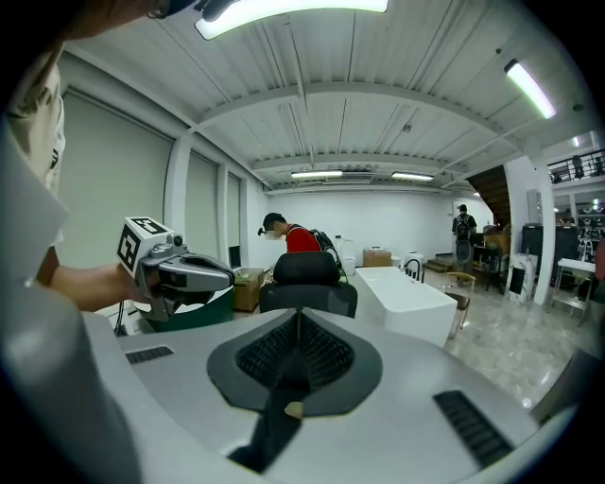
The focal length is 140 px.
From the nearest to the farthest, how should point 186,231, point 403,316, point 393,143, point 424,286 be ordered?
point 403,316 < point 424,286 < point 186,231 < point 393,143

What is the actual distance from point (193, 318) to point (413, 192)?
19.587ft

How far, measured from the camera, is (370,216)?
13.929 feet

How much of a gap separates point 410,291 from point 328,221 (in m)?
3.298

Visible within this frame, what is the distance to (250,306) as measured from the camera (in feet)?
6.421

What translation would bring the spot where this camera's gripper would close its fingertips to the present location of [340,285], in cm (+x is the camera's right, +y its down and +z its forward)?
(20.8, 20.0, 63.4)

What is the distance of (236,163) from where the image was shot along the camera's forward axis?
2.721 m

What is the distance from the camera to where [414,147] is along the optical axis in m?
2.218

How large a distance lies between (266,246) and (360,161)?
339.0 centimetres

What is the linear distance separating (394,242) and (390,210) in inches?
41.39

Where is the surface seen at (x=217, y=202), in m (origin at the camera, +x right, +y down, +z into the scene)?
(-1.612, -0.671, 2.412)

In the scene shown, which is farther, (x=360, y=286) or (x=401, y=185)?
(x=401, y=185)

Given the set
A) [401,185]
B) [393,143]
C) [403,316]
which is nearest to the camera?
[403,316]

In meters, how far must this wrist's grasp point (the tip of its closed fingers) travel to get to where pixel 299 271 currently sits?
0.676

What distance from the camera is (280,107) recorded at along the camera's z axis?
152.5cm

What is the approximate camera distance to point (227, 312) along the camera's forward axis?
1565 millimetres

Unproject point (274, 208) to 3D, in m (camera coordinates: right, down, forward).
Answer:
(-0.947, -0.977, 4.544)

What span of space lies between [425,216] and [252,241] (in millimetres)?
5509

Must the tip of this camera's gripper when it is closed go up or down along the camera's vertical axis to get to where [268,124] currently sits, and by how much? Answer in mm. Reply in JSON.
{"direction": "up", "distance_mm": 1850}

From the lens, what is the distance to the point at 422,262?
3.620 meters

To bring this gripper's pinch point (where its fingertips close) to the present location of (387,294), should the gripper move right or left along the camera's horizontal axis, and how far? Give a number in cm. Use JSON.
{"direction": "right", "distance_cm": 87.3}

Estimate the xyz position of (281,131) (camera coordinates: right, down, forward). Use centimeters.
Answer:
(-38.2, -181.2, 208.6)

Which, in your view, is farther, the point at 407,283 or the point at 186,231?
the point at 186,231

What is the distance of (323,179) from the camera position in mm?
3985

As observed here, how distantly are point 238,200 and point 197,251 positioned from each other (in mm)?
1649

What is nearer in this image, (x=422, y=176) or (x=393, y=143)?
(x=393, y=143)

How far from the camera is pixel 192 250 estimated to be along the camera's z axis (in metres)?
1.883
